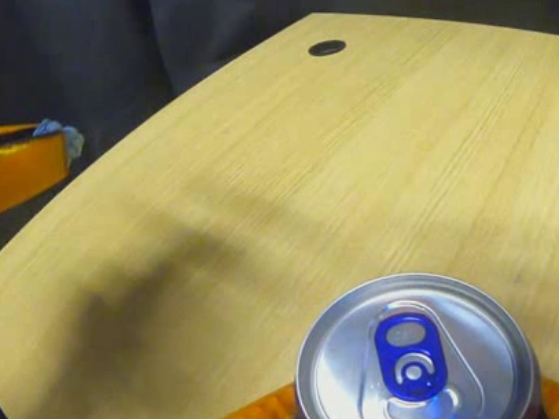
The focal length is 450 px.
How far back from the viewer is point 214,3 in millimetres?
793

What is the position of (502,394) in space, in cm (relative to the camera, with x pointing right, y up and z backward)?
(5.6, -5.6, -9.9)

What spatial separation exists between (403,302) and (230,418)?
0.217 ft

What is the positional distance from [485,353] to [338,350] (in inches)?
1.62

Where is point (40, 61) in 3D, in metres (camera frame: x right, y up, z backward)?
(-0.578, 0.376, -0.886)

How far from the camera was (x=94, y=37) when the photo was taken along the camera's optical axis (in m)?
0.857

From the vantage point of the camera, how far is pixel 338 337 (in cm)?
12.4

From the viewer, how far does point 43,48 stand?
0.873 m

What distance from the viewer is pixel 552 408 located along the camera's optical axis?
99mm

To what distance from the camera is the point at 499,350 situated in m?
0.107

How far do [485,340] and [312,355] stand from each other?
4.9cm

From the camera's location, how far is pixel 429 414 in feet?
0.333

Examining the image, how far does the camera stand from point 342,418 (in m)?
0.108

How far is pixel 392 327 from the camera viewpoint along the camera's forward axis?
11.9 cm

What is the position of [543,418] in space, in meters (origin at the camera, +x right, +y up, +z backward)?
(0.068, -0.066, -0.096)
